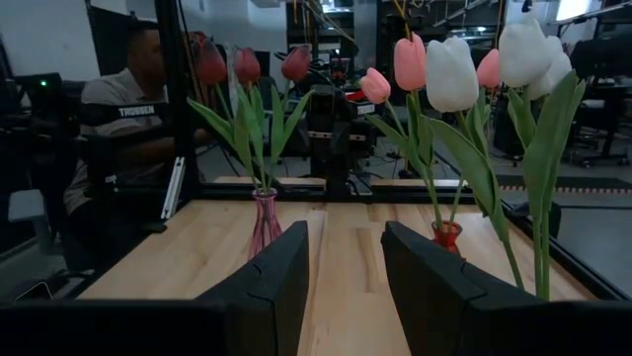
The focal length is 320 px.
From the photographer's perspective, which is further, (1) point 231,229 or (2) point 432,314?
(1) point 231,229

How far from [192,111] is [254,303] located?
0.748 meters

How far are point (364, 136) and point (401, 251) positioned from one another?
573 mm

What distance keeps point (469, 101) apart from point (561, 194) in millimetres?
3547

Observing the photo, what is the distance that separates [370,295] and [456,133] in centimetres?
29.4

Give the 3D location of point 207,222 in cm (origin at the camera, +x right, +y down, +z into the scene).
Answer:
(-23.1, 8.9, 66.5)

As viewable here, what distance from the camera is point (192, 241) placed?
0.589m

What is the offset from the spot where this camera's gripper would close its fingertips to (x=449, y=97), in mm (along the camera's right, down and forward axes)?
(73, -71, 95)

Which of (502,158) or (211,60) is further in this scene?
(502,158)

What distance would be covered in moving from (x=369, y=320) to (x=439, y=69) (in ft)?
1.022

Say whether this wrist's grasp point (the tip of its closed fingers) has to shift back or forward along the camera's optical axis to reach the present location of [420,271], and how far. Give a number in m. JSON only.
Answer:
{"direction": "back", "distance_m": 0.032}

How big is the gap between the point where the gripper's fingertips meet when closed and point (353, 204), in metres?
0.642

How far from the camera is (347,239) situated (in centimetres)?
58.9

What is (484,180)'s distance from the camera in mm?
225

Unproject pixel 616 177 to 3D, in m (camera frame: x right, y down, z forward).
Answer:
(3.146, -0.017, 3.358)

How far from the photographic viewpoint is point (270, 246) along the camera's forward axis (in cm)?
8.3

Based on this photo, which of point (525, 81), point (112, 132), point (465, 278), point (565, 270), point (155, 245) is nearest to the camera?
point (465, 278)

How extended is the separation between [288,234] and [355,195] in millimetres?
667

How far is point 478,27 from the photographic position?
521.0cm

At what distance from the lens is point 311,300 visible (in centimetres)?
43.1

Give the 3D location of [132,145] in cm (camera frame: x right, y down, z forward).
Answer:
(-47.3, -8.4, 80.9)

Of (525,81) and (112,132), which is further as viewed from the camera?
(112,132)

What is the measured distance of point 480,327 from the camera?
0.178 feet

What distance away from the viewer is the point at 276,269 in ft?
0.228

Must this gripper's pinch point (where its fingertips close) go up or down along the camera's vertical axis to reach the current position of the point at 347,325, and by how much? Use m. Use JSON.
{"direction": "down", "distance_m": 0.159}

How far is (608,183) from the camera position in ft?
10.530

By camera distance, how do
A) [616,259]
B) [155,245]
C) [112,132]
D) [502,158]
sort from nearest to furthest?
[155,245], [112,132], [616,259], [502,158]
